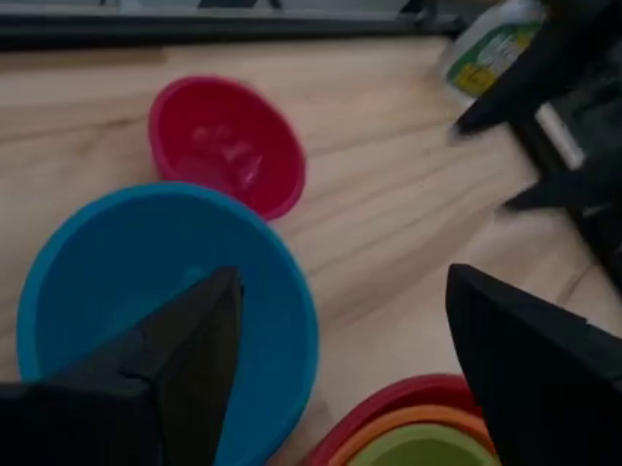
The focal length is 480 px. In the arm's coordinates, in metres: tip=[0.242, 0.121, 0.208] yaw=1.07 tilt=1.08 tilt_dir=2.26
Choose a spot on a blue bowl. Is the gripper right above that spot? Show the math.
Blue bowl: pixel (149, 238)
Going straight down, the gripper lands at: (105, 430)
Offset right in the image ~ -0.008 m (measured parallel to the ground, though from here the point appears right of the landing spot)
Offset up in the image ~ 0.096 m
Image right, in the arm's axes = (cos(yaw), sin(yaw)) = (cos(1.07), sin(1.07)) = (0.480, 0.877)
Image up, in the arm's axes = (-sin(yaw), cos(yaw)) = (-0.877, 0.480)
Move = offset right * image right + offset up * image up = -0.008 * (0.480, 0.877) + 0.096 * (-0.877, 0.480) = (-0.088, 0.039) m
Target = tip + move = (0.242, 0.121) + (-0.088, 0.039) = (0.154, 0.160) m
Length of the move = sqrt((-0.088)**2 + 0.039**2) = 0.096 m
Lined up (within 0.02 m)? 0.096 >= 0.02, so no
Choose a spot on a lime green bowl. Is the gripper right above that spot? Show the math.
Lime green bowl: pixel (431, 444)
Going straight down, the gripper lands at: (105, 430)
Offset right in the image ~ 0.149 m
Offset up in the image ~ -0.006 m
Image right, in the arm's axes = (cos(yaw), sin(yaw)) = (cos(1.07), sin(1.07)) = (0.480, 0.877)
Image up, in the arm's axes = (-sin(yaw), cos(yaw)) = (-0.877, 0.480)
Move = offset right * image right + offset up * image up = 0.149 * (0.480, 0.877) + (-0.006) * (-0.877, 0.480) = (0.077, 0.128) m
Target = tip + move = (0.242, 0.121) + (0.077, 0.128) = (0.319, 0.249) m
Length of the move = sqrt(0.077**2 + 0.128**2) = 0.149 m
Lined up (within 0.02 m)? 0.149 >= 0.02, so no
